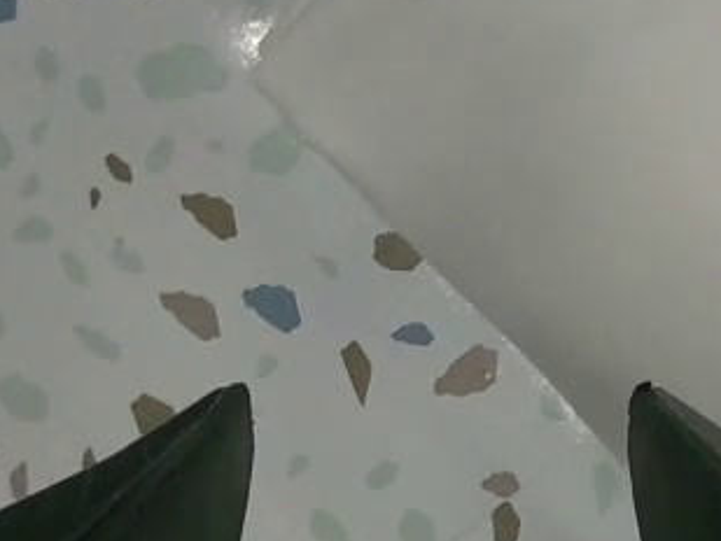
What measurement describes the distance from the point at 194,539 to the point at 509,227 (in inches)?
5.81

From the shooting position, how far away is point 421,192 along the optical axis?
0.250 metres

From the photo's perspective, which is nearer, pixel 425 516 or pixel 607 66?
pixel 607 66

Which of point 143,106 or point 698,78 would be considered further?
point 143,106

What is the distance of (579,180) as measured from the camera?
0.236m

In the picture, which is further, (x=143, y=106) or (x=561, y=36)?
(x=143, y=106)

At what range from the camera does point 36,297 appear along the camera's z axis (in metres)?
0.294

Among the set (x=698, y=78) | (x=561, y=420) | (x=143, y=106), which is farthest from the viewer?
(x=143, y=106)

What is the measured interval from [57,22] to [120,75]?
0.025 meters

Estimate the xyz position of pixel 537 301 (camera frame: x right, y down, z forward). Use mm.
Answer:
(48, 9, 245)

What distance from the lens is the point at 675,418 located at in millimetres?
122

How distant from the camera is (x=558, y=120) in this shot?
0.235m

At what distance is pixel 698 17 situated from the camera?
22.1cm

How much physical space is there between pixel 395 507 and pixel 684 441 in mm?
165

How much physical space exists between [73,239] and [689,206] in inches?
7.08

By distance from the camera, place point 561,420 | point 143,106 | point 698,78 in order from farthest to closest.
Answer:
point 143,106 → point 561,420 → point 698,78

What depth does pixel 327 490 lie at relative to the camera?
0.902ft

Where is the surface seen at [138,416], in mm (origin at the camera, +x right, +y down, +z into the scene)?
(-68, 45, 290)

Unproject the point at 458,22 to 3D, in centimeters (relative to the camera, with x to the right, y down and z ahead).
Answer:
(2.6, -6.4, 23.9)

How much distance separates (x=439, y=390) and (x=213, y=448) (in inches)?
5.46

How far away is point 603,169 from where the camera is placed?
0.234 meters

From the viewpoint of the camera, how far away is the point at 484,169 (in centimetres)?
24.4

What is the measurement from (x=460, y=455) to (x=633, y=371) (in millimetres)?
55
